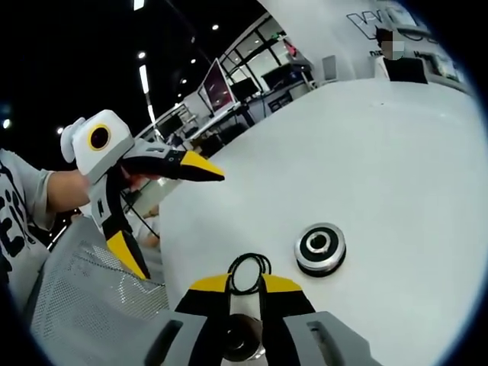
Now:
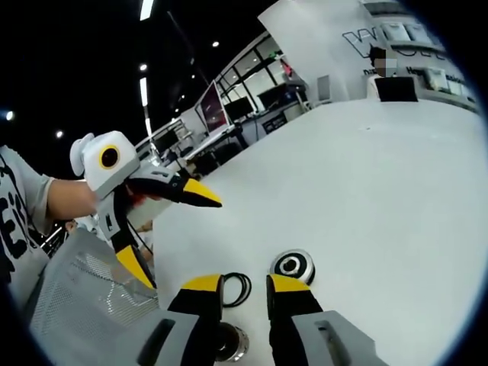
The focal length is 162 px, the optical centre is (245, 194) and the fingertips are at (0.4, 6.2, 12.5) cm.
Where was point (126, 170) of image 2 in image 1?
[118, 150]
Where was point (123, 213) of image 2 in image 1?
[118, 197]
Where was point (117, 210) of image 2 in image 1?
[110, 194]
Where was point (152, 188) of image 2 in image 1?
[148, 166]
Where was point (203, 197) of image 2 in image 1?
[203, 169]
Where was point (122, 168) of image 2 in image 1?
[114, 147]
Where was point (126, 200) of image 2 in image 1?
[123, 183]
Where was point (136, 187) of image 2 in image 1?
[131, 168]
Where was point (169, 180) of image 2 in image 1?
[165, 155]
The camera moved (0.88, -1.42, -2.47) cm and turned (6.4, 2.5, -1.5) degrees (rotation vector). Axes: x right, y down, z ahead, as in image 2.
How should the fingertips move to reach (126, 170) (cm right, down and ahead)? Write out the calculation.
Match in image 1: (118, 150)
Lens distortion: too large to triangulate
Depth by eye ≈ 16.1 cm
Right of the camera ≈ -14.9 cm
Down from the camera ≈ -3.1 cm
From the fingertips = (right, down, depth) - fingertips = (-14.9, -3.1, 16.1) - (0.4, 6.2, 12.5) = (-15.3, -9.3, 3.6) cm
Between the fingers? no
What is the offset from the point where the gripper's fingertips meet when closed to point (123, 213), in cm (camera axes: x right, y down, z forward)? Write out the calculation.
Match in image 1: (118, 197)
Lens distortion: too large to triangulate
Depth by eye ≈ 15.4 cm
Right of the camera ≈ -14.6 cm
Down from the camera ≈ 2.3 cm
From the fingertips = (right, down, depth) - fingertips = (-14.6, 2.3, 15.4) - (0.4, 6.2, 12.5) = (-15.0, -3.9, 2.9) cm
Between the fingers? no
